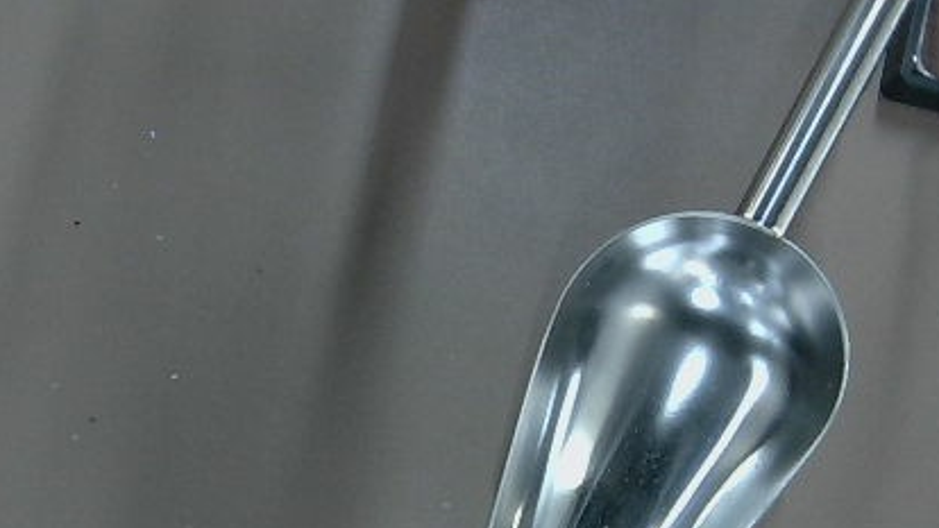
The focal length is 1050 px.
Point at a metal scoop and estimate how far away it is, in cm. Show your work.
Location: (658, 443)
Edges: (634, 227), (844, 378)
Apparent span = sqrt((844 - 634)**2 + (378 - 227)**2) = 259 px
True span ~ 8.5 cm
Distance from the camera = focal length * true span / apparent span = 1050 * 8.5 / 259 = 34.5 cm
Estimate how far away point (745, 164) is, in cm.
38.9
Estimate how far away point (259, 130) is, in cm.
38.9
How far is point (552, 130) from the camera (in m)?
0.390
